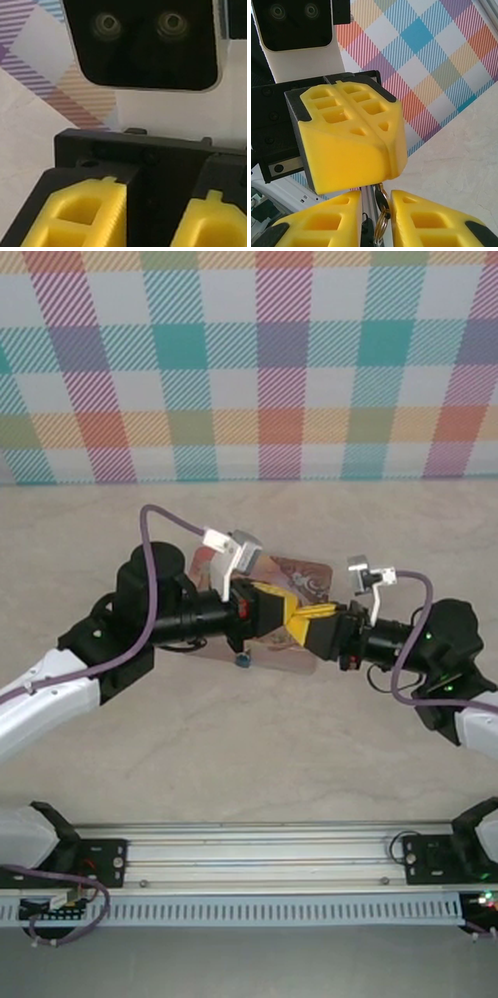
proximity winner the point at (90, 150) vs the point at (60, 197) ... point at (60, 197)
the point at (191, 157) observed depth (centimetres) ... 14.8
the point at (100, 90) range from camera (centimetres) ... 73.1
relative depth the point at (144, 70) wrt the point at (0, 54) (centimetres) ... -59.2
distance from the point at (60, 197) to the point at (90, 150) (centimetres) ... 2.8
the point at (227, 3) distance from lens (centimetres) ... 13.2
